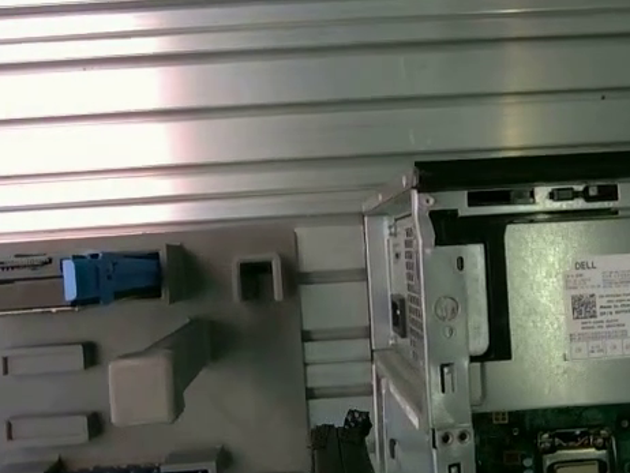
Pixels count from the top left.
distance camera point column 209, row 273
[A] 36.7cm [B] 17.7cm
[A]
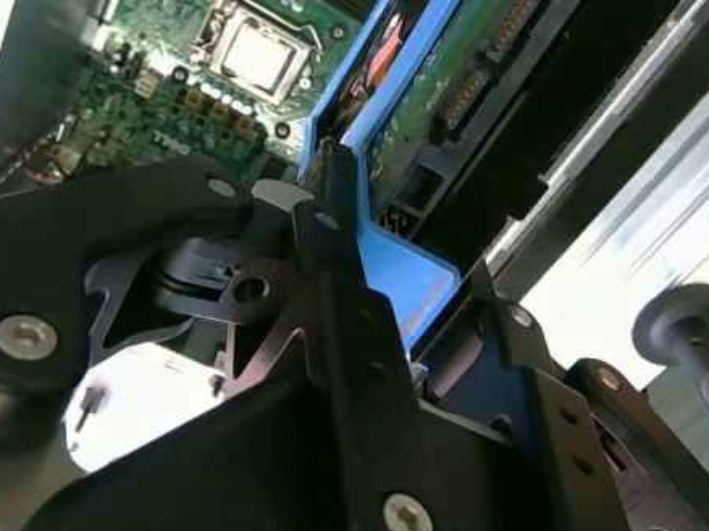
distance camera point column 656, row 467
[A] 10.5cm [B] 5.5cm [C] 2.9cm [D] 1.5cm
[A]
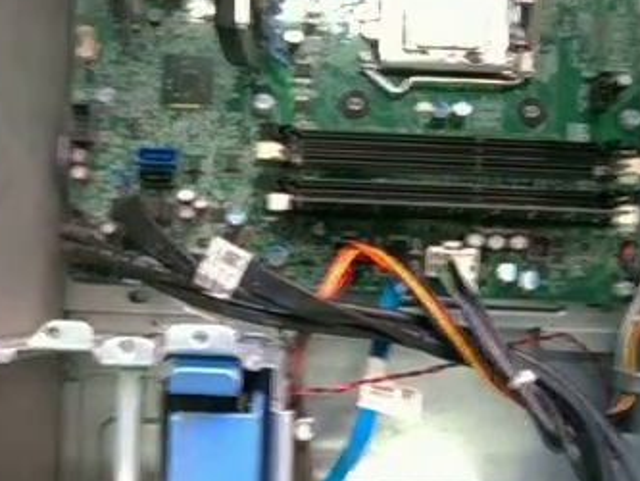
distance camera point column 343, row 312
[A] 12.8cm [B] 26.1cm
[B]
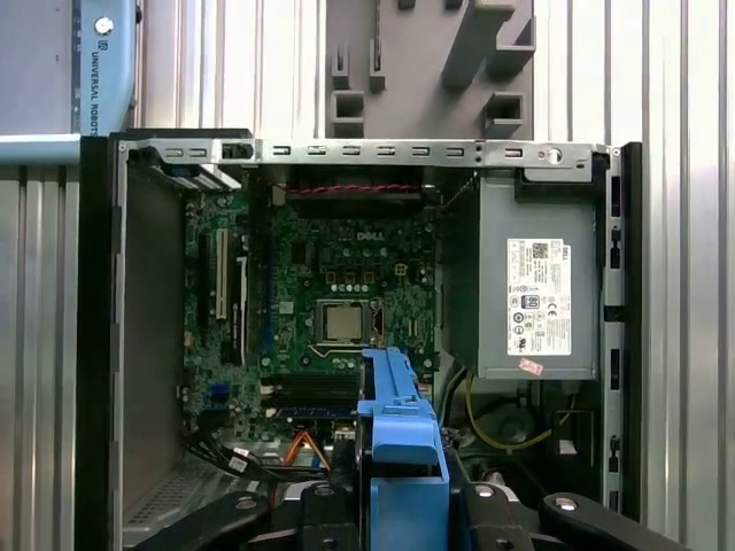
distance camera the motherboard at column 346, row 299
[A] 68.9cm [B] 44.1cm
[B]
